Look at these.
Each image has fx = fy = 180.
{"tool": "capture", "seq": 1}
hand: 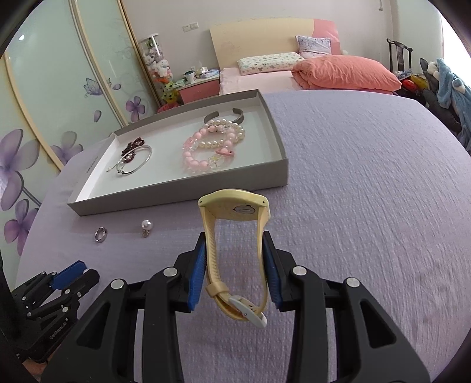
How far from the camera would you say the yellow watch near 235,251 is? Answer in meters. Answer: 0.146 meters.
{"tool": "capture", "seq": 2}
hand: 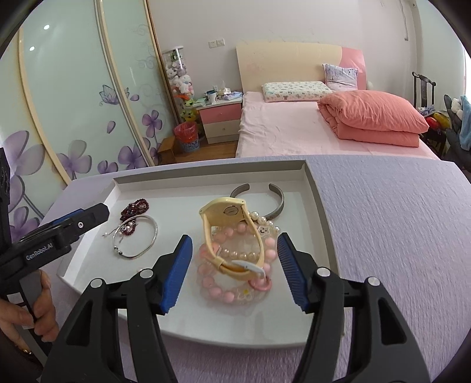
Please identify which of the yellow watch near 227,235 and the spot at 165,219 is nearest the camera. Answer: Looks like the yellow watch near 227,235.
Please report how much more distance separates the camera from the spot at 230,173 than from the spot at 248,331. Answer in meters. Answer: 0.133 meters more distance.
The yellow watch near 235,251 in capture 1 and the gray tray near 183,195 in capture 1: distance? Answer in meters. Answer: Straight line: 0.079 meters.
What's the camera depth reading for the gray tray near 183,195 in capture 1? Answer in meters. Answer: I'd estimate 0.180 meters.
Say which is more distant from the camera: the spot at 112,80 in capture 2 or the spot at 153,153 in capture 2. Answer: That would be the spot at 153,153 in capture 2.
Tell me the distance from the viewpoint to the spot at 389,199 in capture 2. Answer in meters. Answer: Its depth is about 0.186 meters.
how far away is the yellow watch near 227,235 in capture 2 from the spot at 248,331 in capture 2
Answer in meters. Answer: Best guess: 0.098 meters.
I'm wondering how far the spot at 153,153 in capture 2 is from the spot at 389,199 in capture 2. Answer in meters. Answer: They're about 1.808 meters apart.
